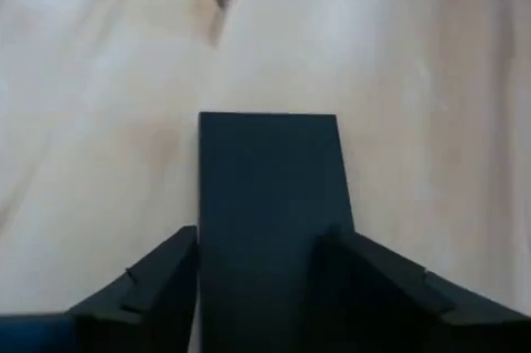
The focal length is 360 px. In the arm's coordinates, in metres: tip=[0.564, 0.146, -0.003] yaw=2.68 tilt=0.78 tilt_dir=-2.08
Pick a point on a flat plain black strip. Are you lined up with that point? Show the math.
Flat plain black strip: pixel (269, 210)
Spot straight below the gripper: (268, 246)
Gap right in the picture ~ 0.000 m
Gap up in the picture ~ 0.010 m
Picture right, in the arm's axes = (cos(yaw), sin(yaw)) = (cos(2.68), sin(2.68)) = (-0.895, 0.445)
Picture up, in the arm's axes = (-sin(yaw), cos(yaw)) = (-0.445, -0.895)
Move = gap right * picture right + gap up * picture up = 0.000 * (-0.895, 0.445) + 0.010 * (-0.445, -0.895) = (-0.004, -0.009) m
Target = tip + move = (0.564, 0.146) + (-0.004, -0.009) = (0.560, 0.137) m
Length of the move = sqrt((-0.004)**2 + (-0.009)**2) = 0.010 m
Lined up (within 0.02 m)? 0.010 < 0.02, so yes
